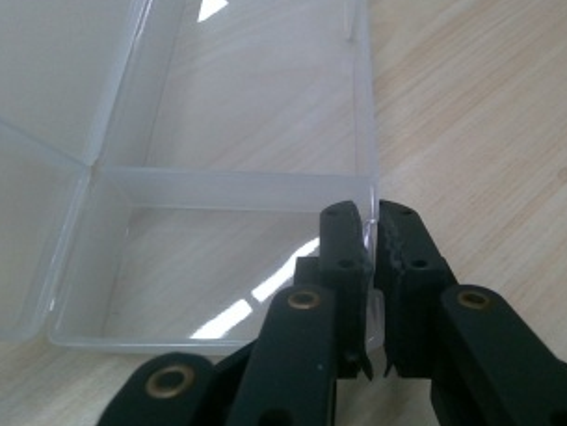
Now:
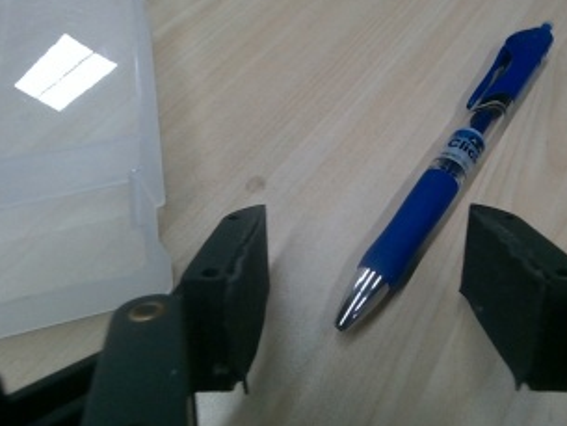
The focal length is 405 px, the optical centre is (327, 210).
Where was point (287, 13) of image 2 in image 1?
out of view
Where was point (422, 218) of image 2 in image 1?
out of view
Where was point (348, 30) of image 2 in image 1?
out of view
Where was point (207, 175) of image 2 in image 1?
[521, 152]
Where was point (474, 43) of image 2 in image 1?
out of view
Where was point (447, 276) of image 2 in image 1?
out of view
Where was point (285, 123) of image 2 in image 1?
out of view
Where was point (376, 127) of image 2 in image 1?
out of view
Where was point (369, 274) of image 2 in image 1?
moved
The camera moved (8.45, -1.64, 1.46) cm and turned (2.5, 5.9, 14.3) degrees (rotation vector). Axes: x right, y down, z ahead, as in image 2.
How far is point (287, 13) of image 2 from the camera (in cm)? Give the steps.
Same point in image 1: out of view, so can't triangulate
Estimated depth ≈ 17.3 cm
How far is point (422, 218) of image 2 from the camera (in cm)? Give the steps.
Same point in image 1: out of view, so can't triangulate
Estimated depth ≈ 11.7 cm
